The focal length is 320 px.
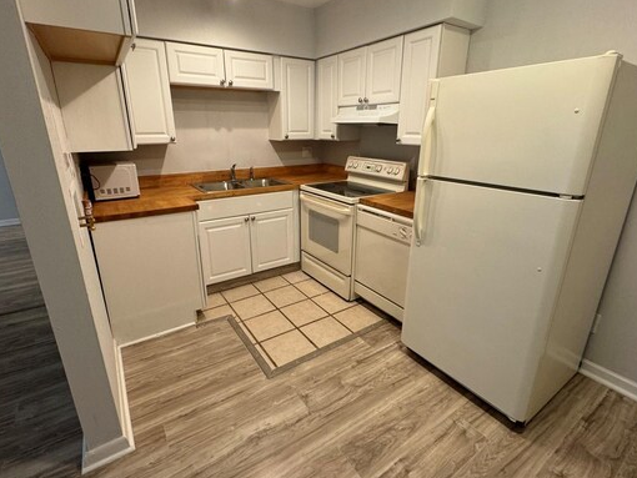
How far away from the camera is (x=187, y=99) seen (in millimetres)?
2812

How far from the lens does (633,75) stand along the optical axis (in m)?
1.21

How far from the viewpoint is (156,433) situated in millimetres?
1553

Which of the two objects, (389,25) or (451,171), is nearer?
(451,171)

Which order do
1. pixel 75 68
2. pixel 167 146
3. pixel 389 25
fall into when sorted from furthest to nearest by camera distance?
pixel 167 146
pixel 389 25
pixel 75 68

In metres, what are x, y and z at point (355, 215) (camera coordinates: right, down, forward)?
(0.28, -0.18, 2.44)

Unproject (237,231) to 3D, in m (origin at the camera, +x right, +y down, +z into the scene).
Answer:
(-0.68, -0.07, 2.70)

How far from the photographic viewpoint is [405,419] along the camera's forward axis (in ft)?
5.42

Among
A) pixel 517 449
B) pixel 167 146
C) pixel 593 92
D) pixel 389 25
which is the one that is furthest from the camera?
pixel 167 146

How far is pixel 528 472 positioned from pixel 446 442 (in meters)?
0.33

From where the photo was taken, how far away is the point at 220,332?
7.53 feet

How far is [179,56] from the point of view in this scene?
2.44m

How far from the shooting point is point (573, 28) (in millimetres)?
1706

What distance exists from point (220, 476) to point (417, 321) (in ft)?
4.10

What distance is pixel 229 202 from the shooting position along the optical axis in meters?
2.57

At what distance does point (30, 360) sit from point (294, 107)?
277cm

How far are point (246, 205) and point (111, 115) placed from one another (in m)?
1.10

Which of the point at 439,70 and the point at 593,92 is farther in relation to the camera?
the point at 439,70

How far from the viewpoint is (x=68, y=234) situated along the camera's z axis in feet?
3.63

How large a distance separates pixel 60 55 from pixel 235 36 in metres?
1.37

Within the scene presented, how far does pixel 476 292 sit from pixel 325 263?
4.81 feet

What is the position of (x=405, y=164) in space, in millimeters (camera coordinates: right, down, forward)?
(685, -599, 2546)
